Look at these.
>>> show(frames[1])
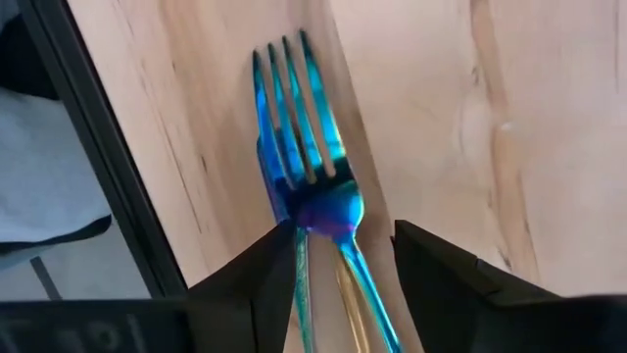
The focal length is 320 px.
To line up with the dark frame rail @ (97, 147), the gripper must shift left.
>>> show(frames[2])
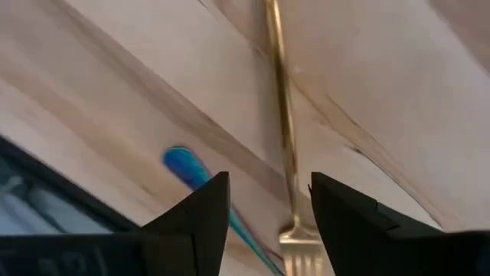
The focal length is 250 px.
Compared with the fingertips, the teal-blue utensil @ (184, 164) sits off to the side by 1.8 inches left.
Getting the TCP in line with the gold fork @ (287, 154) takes 0.3 inches right and 0.2 inches up.
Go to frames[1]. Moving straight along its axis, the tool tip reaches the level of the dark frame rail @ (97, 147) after 1.3 inches.
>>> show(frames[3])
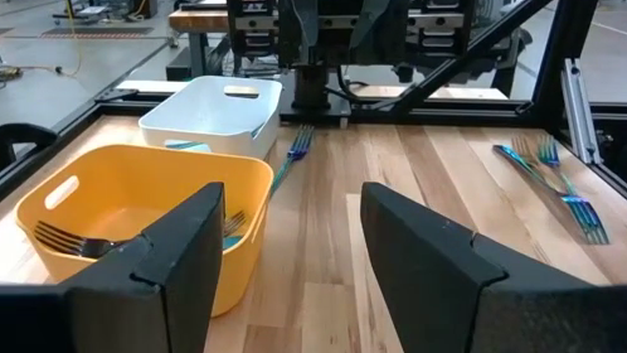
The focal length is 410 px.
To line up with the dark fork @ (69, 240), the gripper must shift left.
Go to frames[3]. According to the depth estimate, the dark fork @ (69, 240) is 15.2 inches from the camera.
